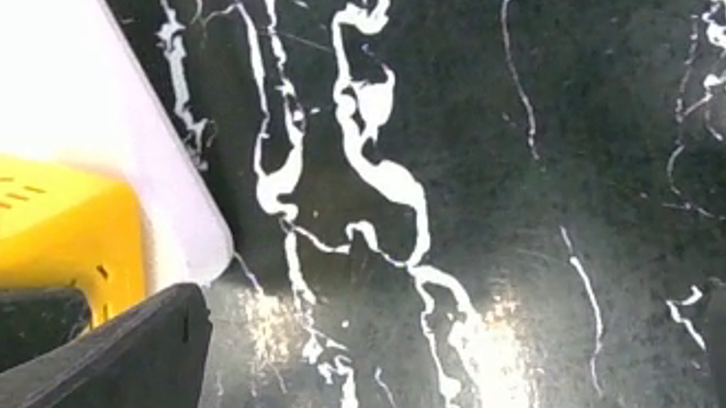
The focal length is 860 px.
### Seen from the camera, to align the gripper with the yellow cube at (1,220), should I move the gripper left or right?
Left

### Would a small pan to the left move the yellow cube at (1,220) closer to the edge of the picture?
No

